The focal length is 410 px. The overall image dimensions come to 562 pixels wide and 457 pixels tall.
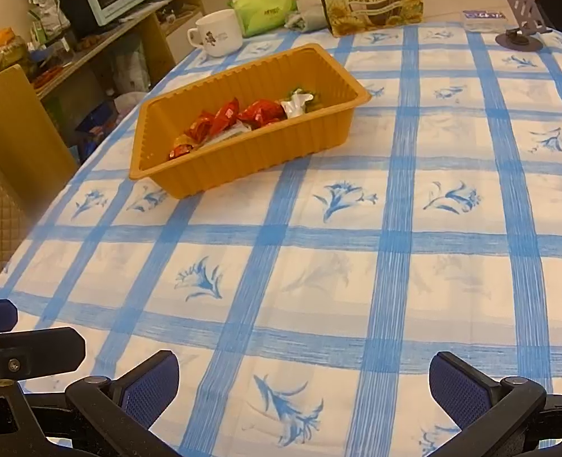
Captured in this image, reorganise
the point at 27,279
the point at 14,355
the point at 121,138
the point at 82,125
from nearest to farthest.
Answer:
1. the point at 14,355
2. the point at 27,279
3. the point at 121,138
4. the point at 82,125

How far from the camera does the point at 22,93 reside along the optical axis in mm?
903

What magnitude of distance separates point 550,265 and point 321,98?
0.378 meters

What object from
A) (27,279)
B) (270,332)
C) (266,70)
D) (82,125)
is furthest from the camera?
(82,125)

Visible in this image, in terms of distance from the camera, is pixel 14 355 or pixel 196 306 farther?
pixel 196 306

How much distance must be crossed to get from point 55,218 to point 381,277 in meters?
0.464

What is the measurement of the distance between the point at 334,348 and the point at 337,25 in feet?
2.094

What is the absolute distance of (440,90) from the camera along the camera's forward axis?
52.8 cm

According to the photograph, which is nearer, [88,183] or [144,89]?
[88,183]

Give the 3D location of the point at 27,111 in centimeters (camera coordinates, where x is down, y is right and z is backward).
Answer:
(-31.9, -67.5, -94.5)

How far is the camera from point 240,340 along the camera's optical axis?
334 mm

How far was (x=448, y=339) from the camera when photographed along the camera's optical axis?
28.7cm

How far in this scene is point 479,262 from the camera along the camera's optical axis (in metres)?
0.326

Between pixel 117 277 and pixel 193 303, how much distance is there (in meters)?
0.108

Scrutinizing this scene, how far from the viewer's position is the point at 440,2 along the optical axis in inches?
31.56

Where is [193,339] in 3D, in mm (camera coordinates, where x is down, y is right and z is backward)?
(94, -76, -346)

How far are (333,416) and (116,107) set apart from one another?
1.353 meters

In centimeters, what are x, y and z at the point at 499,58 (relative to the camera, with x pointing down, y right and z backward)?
(-27.9, 34.4, -57.0)

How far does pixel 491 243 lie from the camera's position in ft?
1.105

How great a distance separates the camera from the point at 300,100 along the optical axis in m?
0.535

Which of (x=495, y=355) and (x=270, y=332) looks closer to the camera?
(x=495, y=355)

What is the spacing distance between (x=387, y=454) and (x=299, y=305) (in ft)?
0.471

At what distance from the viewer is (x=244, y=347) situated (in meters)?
0.328
